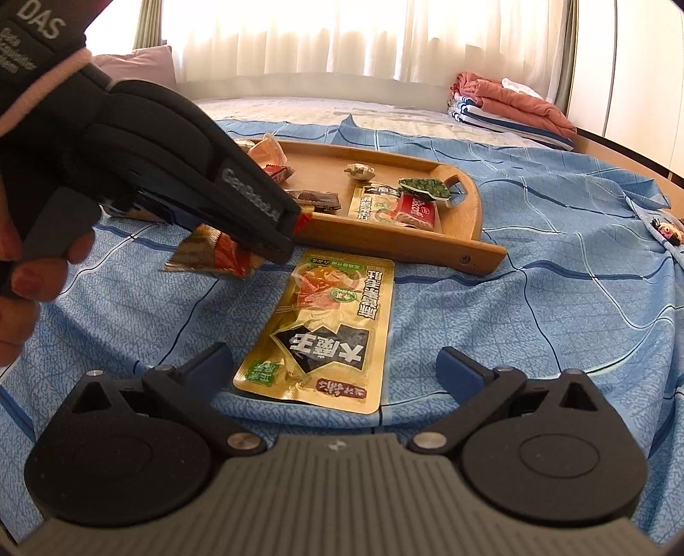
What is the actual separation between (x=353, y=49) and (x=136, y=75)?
3.654ft

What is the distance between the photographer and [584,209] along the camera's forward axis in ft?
1.334

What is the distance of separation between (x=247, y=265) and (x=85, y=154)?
0.338ft

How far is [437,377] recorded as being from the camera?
0.428ft

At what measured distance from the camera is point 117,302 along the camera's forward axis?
0.166 metres

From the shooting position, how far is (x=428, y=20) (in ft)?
3.879

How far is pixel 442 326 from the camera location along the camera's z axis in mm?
175

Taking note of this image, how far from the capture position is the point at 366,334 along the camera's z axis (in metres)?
0.163

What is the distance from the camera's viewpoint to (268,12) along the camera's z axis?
1224 millimetres

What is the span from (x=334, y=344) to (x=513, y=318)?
4.64 inches

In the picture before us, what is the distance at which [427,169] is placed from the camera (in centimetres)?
42.2

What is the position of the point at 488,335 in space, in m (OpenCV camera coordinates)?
(0.088, 0.037, 0.170)

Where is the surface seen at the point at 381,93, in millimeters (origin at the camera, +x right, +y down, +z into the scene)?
(218, -928, 1450)

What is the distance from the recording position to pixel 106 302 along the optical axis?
164 mm

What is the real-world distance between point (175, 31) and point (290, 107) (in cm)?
113.5

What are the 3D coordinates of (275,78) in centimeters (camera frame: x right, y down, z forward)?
(-34.0, -104.3, 145.5)

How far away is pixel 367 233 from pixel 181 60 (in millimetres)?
1927

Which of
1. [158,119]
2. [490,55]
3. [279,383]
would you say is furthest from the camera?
[490,55]

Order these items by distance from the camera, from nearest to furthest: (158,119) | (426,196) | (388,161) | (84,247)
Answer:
1. (158,119)
2. (84,247)
3. (426,196)
4. (388,161)

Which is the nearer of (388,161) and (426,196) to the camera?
(426,196)

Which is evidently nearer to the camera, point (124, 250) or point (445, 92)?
point (124, 250)

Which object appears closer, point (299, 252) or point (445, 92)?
point (299, 252)
